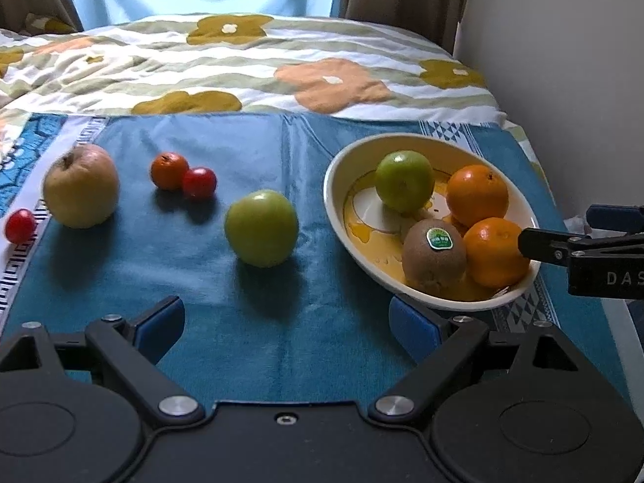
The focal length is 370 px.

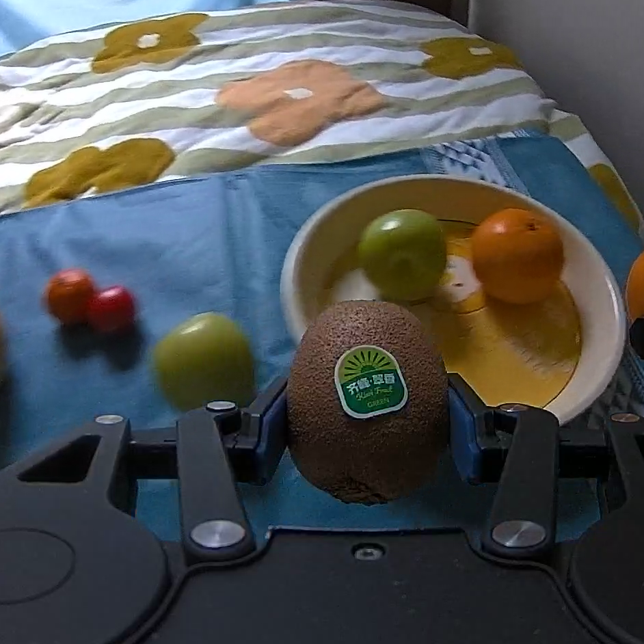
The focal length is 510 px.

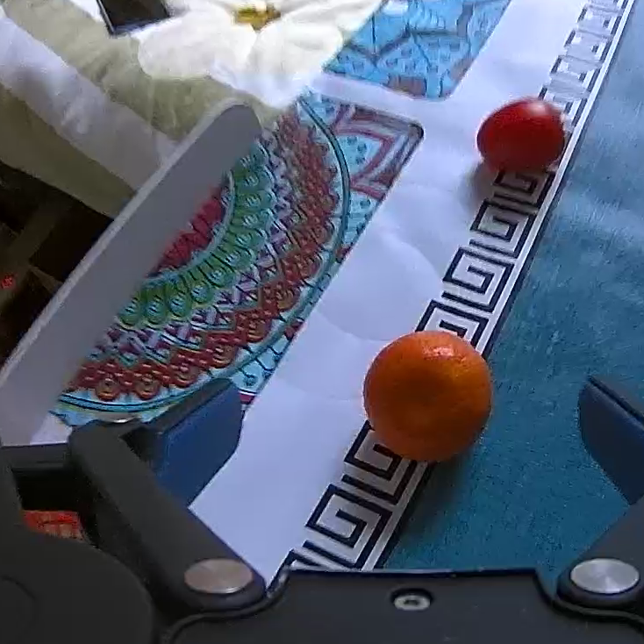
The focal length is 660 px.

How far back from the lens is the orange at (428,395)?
18.2 cm
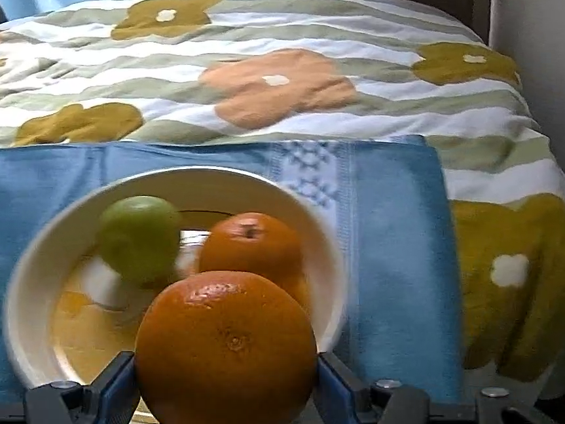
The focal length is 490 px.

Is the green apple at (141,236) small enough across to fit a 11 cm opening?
Yes
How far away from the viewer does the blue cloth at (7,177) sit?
42.1 cm
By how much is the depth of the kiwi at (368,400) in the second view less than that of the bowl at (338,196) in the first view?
18.1 cm
